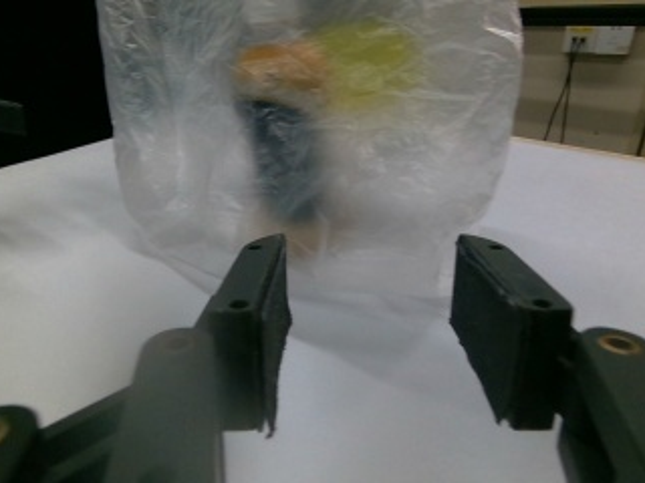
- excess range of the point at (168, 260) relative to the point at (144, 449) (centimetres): 27.2
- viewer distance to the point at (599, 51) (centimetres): 128.4
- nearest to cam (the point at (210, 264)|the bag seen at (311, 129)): bag seen at (311, 129)
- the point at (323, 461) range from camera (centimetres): 17.6
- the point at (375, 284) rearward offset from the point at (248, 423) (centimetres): 18.0
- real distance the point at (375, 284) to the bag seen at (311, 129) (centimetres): 9.5
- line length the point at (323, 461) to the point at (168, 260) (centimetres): 20.0
